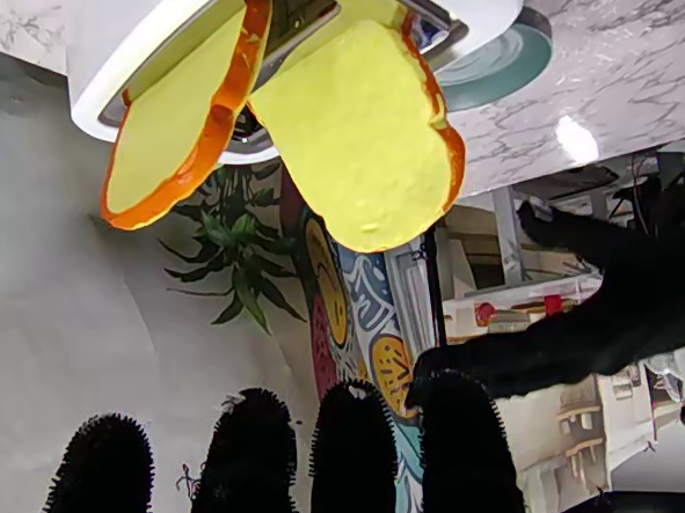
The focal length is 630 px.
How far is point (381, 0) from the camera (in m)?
0.25
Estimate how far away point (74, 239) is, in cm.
90.7
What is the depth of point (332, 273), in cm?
133.5
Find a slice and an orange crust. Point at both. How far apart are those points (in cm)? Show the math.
Slice: pixel (181, 114), depth ~ 25.7 cm
Orange crust: pixel (227, 99), depth ~ 24.1 cm
Difference in the image plane ~ 2.2 cm
Depth difference = 25.7 - 24.1 = 1.6 cm
Total distance = sqrt(difference in the image plane**2 + depth difference**2) = sqrt(2.2**2 + 1.6**2) = 2.7 cm
